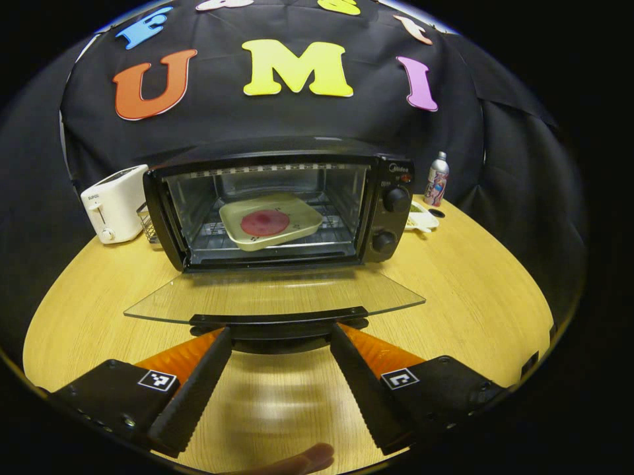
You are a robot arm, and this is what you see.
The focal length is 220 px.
Find the black electric oven. Give the pixel, then the depth in centimetres. (Use unknown if it's out of view.)
Answer:
(391, 198), 23.3 centimetres
Point to the cream tray, then give the depth in centimetres. (Use unknown if it's out of view.)
Answer:
(300, 212), 31.8 centimetres
Find a white toaster. Give the pixel, then the depth in centimetres. (Use unknown if it's out of view.)
Answer:
(116, 204), 26.4 centimetres
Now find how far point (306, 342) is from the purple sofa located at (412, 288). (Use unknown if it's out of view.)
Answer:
unknown
